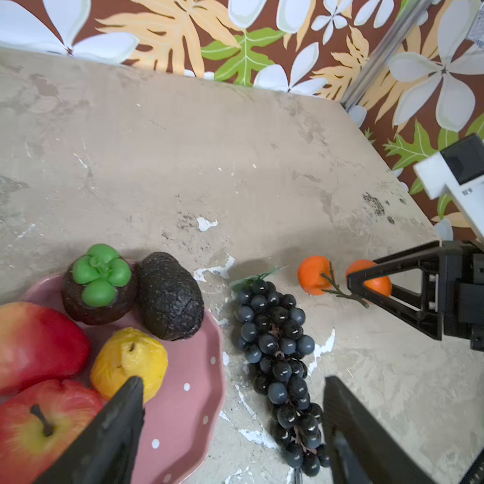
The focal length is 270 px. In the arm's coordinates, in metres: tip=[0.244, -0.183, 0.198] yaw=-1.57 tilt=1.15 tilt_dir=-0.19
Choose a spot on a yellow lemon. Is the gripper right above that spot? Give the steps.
Yellow lemon: at (134, 355)
Where the gripper would land: (151, 430)
Error right in the picture ≈ -0.029 m
Error up in the picture ≈ 0.038 m
Picture right, in the arm's axes = (cos(yaw), sin(yaw)) = (cos(-1.57), sin(-1.57)) = (0.001, -1.000)
Picture up, in the arm's axes = (-sin(yaw), cos(yaw)) = (1.000, 0.001)
Move = error right × picture right + error up × picture up = -0.029 × (0.001, -1.000) + 0.038 × (1.000, 0.001) = (0.038, 0.029) m
Target = tip + move = (0.244, -0.183) + (0.038, 0.029) = (0.282, -0.154) m
Length of the move = √(0.038² + 0.029²) = 0.048 m
Lined up (within 0.02 m)? 0.048 ≥ 0.02, so no
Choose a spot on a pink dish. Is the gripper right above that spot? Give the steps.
Pink dish: at (182, 410)
Where the gripper would land: (151, 430)
Error right in the picture ≈ 0.025 m
Error up in the picture ≈ 0.014 m
Picture right, in the arm's axes = (cos(yaw), sin(yaw)) = (cos(-1.57), sin(-1.57)) = (0.001, -1.000)
Picture up, in the arm's axes = (-sin(yaw), cos(yaw)) = (1.000, 0.001)
Move = error right × picture right + error up × picture up = 0.025 × (0.001, -1.000) + 0.014 × (1.000, 0.001) = (0.014, -0.025) m
Target = tip + move = (0.244, -0.183) + (0.014, -0.025) = (0.258, -0.208) m
Length of the move = √(0.014² + (-0.025)²) = 0.029 m
Lined up (within 0.02 m)? 0.029 ≥ 0.02, so no
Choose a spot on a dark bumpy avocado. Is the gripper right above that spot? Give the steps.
Dark bumpy avocado: at (169, 291)
Where the gripper would land: (151, 430)
Error right in the picture ≈ -0.011 m (measured in the arm's xy plane; from this camera angle, the point appears right of the landing spot)
Error up in the picture ≈ 0.089 m
Picture right, in the arm's axes = (cos(yaw), sin(yaw)) = (cos(-1.57), sin(-1.57)) = (0.001, -1.000)
Picture up, in the arm's axes = (-sin(yaw), cos(yaw)) = (1.000, 0.001)
Move = error right × picture right + error up × picture up = -0.011 × (0.001, -1.000) + 0.089 × (1.000, 0.001) = (0.089, 0.011) m
Target = tip + move = (0.244, -0.183) + (0.089, 0.011) = (0.333, -0.172) m
Length of the move = √(0.089² + 0.011²) = 0.090 m
Lined up (within 0.02 m)? 0.090 ≥ 0.02, so no
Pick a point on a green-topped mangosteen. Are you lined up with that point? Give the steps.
Green-topped mangosteen: at (99, 281)
Where the gripper would land: (151, 430)
Error right in the picture ≈ -0.065 m
Error up in the picture ≈ 0.087 m
Picture right, in the arm's axes = (cos(yaw), sin(yaw)) = (cos(-1.57), sin(-1.57)) = (0.001, -1.000)
Picture up, in the arm's axes = (-sin(yaw), cos(yaw)) = (1.000, 0.001)
Move = error right × picture right + error up × picture up = -0.065 × (0.001, -1.000) + 0.087 × (1.000, 0.001) = (0.087, 0.065) m
Target = tip + move = (0.244, -0.183) + (0.087, 0.065) = (0.331, -0.118) m
Length of the move = √(0.087² + 0.065²) = 0.109 m
Lined up (within 0.02 m)? 0.109 ≥ 0.02, so no
